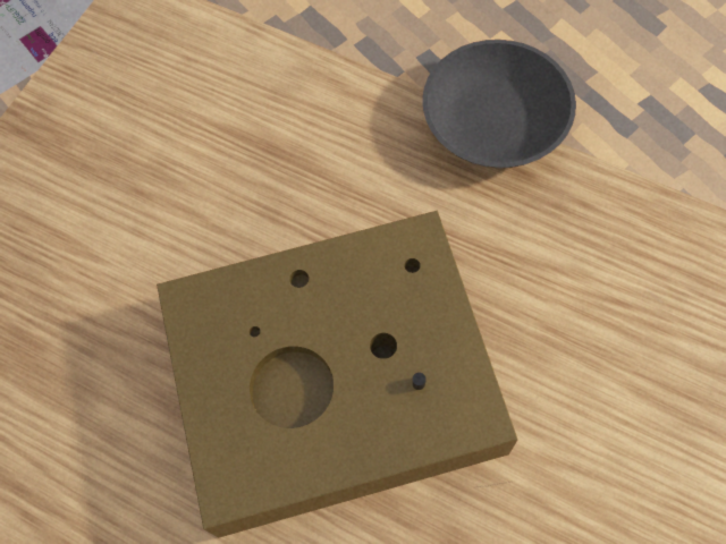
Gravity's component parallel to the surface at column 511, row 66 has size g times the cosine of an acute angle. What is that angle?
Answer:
47 degrees
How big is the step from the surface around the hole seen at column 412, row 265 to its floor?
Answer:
1.1 cm
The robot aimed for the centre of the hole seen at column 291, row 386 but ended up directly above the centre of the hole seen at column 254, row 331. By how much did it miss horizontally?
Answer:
3.5 cm
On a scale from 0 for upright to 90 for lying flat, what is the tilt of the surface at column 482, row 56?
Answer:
36 degrees
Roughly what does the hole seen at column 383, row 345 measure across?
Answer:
1.4 cm
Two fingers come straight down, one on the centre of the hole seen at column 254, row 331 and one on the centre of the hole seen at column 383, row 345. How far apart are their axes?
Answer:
6.6 cm
